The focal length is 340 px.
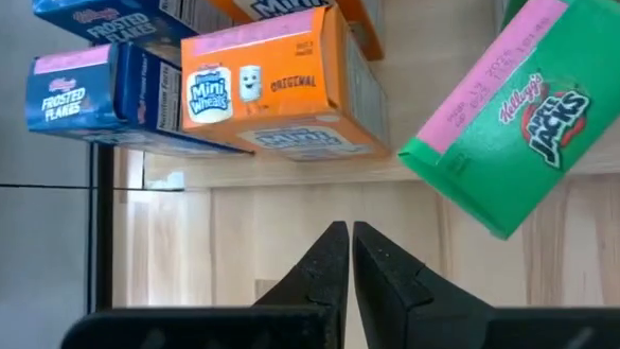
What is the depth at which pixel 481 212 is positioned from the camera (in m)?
0.10

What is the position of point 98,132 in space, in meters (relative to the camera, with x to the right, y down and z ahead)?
(-0.112, -0.022, 0.183)

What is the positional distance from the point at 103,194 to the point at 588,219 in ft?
1.47

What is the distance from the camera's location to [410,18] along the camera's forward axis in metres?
0.23

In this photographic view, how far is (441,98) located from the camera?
223mm

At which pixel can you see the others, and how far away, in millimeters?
(528, 108), 97 millimeters

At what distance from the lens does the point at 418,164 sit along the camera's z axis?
109 millimetres

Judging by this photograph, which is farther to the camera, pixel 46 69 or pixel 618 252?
pixel 618 252

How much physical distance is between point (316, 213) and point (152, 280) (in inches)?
7.83

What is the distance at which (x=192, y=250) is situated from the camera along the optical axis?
34.6 centimetres

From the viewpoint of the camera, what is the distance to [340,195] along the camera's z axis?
290 mm

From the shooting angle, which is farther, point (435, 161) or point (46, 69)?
point (46, 69)

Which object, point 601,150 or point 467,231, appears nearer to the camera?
point 601,150

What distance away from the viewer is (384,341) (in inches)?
2.77

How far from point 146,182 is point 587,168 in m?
0.33

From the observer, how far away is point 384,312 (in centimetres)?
7.0

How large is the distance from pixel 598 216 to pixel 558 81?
7.25 inches

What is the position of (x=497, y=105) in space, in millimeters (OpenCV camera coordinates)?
(56, -20, 100)
